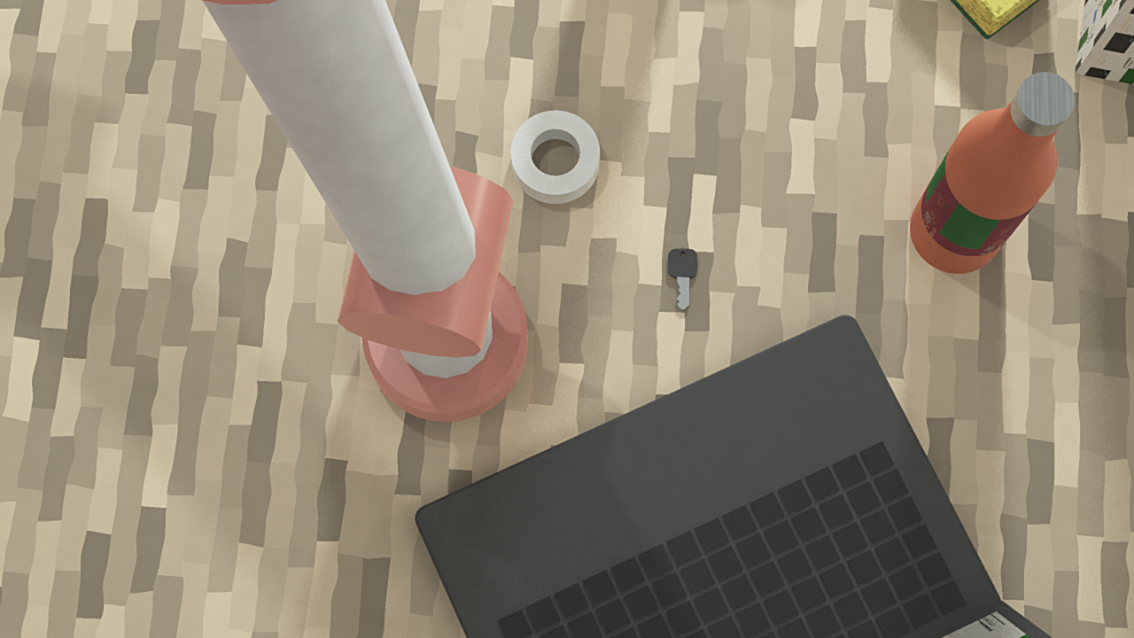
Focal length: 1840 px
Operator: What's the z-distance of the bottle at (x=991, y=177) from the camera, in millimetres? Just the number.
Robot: 1035
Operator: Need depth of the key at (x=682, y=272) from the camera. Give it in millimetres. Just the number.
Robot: 1181
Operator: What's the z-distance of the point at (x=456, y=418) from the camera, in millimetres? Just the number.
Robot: 1148
